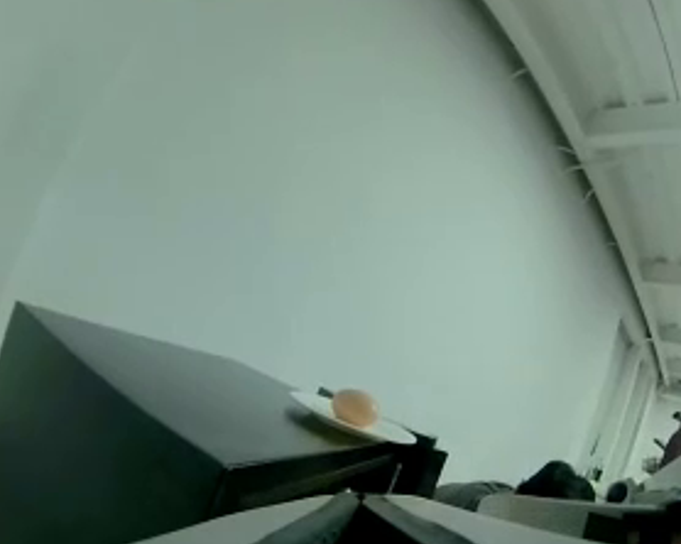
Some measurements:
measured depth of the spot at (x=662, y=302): 327 centimetres
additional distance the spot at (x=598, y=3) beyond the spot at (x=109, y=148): 60 centimetres
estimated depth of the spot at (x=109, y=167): 74 centimetres
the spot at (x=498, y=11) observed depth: 147 centimetres
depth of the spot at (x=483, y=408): 169 centimetres
